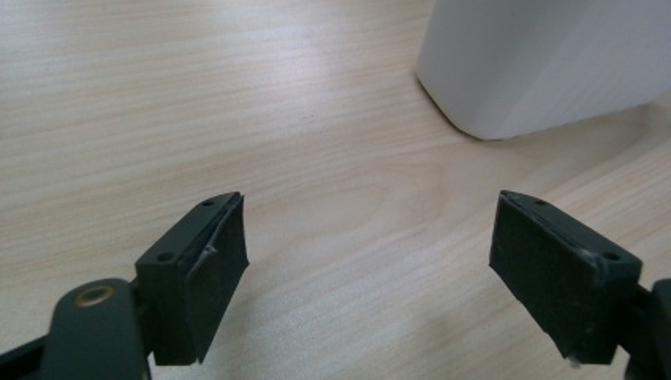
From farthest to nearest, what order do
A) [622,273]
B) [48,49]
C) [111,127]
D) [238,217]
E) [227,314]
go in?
[48,49]
[111,127]
[227,314]
[238,217]
[622,273]

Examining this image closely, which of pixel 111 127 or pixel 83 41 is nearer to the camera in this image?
pixel 111 127

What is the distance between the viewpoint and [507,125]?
15.5 centimetres

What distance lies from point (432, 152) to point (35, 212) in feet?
0.524

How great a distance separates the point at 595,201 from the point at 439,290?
3.65 inches

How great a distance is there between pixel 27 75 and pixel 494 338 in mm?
227

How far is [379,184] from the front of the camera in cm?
14.7

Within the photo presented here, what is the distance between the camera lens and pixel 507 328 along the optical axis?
0.392ft

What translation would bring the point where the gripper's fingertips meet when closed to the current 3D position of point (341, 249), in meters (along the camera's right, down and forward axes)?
(-0.008, 0.015, 0.015)

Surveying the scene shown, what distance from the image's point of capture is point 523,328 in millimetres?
120

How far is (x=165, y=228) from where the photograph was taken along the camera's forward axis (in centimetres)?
12.4

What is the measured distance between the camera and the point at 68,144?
14.0 cm

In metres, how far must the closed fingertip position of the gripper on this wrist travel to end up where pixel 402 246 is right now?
0.028

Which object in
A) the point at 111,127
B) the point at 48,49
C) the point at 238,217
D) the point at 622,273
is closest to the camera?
the point at 622,273

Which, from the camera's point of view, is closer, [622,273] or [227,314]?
[622,273]

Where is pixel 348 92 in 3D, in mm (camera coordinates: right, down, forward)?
(7, -50, 177)

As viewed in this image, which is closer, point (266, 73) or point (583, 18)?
point (583, 18)

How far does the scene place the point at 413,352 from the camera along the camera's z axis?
0.111m

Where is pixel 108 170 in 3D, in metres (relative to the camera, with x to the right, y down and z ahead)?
(-0.090, -0.008, 0.135)

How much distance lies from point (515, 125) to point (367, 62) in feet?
0.280

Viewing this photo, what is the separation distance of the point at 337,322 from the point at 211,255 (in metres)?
0.057

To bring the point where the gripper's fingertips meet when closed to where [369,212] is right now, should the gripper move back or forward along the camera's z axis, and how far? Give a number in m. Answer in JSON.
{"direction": "forward", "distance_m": 0.025}

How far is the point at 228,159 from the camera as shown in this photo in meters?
0.145

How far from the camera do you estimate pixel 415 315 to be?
0.118 m

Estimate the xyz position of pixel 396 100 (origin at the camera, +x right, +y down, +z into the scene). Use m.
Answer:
(0.031, -0.047, 0.178)

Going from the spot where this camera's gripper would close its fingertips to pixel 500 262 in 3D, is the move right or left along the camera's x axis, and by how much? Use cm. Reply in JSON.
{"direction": "right", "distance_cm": 3.4}

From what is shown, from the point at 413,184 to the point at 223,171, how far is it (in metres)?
0.080
